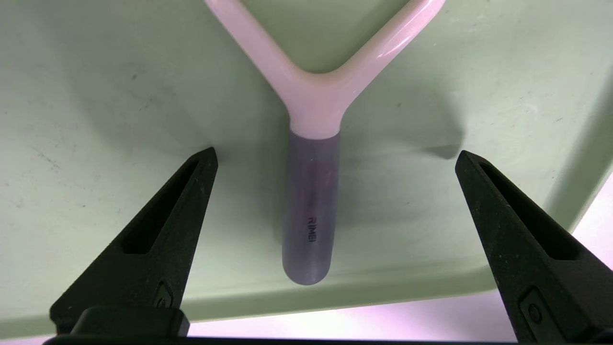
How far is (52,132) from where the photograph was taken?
4.53 inches

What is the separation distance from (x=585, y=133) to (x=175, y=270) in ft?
0.51

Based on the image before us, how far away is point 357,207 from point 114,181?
4.21 inches

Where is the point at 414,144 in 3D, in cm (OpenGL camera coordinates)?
(4.2, 1.2, -12.3)

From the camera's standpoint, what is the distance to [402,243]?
16.4 centimetres

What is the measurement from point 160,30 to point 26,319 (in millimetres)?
231

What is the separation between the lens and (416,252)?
0.17 m

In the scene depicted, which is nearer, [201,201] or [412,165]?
[201,201]

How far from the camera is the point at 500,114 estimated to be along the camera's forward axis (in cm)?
11.5

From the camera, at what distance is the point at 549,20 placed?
0.308ft

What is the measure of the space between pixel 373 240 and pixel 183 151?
0.334ft

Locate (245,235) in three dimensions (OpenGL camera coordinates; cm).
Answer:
(-3.2, -3.0, -15.7)

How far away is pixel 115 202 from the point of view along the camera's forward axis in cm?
13.9

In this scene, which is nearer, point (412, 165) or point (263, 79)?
point (263, 79)

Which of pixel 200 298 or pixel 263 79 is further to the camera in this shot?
pixel 200 298

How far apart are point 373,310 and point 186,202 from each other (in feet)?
0.56

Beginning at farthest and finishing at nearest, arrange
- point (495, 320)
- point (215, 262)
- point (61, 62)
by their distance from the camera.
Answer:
1. point (495, 320)
2. point (215, 262)
3. point (61, 62)

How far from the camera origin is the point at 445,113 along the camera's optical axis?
0.11m

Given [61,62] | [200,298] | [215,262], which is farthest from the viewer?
[200,298]

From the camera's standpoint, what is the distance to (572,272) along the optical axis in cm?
6.8

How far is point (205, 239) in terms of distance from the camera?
0.16 meters

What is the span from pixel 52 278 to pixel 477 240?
0.24 meters

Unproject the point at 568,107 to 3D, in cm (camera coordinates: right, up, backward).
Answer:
(9.6, 2.5, -11.3)
